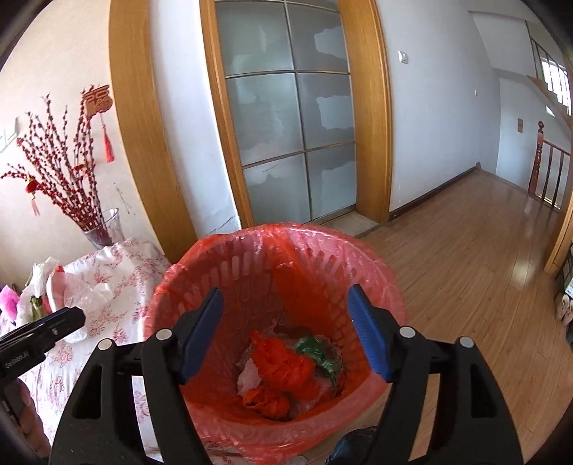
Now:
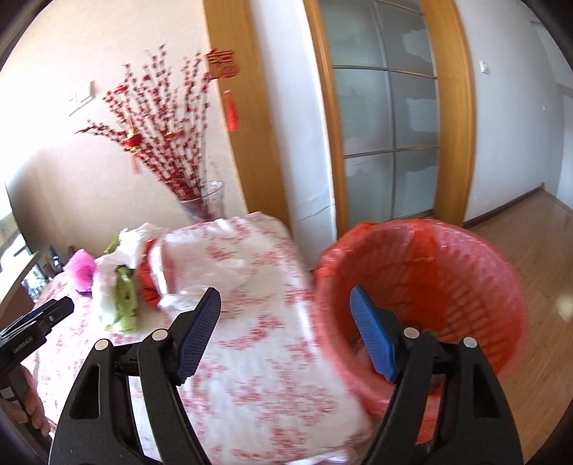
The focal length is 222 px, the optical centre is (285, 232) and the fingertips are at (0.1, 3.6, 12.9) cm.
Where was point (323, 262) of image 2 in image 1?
[163, 280]
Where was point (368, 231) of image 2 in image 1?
[208, 245]
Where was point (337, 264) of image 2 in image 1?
[169, 282]
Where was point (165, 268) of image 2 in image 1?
[57, 296]
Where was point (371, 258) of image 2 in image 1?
[221, 271]
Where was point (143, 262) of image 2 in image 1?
[44, 292]
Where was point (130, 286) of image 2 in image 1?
[38, 313]
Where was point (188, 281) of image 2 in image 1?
[72, 305]
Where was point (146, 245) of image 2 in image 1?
[46, 277]
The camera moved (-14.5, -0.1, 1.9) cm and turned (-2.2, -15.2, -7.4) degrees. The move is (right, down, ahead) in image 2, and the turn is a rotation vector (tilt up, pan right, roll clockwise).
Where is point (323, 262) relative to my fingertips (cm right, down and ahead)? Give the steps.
Match in image 1: (163, 280)
Lens distortion: too large to triangulate
Depth: about 27.4 cm
Right of the camera = (x - centre x) * depth / focal length = (323 - 285) * 27.4 / 222 = 4.7 cm
Down from the camera = (y - centre y) * depth / focal length = (262 - 232) * 27.4 / 222 = 3.7 cm
From the fingertips = (right, down, depth) - fingertips = (4.7, 3.7, 27.4) - (0.1, 3.6, 12.9) = (4.6, 0.1, 14.5) cm
If I closed now, would that point be between the fingertips? no
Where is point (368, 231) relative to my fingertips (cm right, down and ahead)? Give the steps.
Match in image 1: (208, 245)
Lens distortion: too large to triangulate
Depth: about 29.8 cm
Right of the camera: about 11.7 cm
Down from the camera: about -0.1 cm
From the fingertips = (right, down, depth) - fingertips = (11.7, -0.1, 29.8) - (0.1, 3.6, 12.9) = (11.6, -3.7, 16.9) cm
If I closed now, would that point be between the fingertips? no
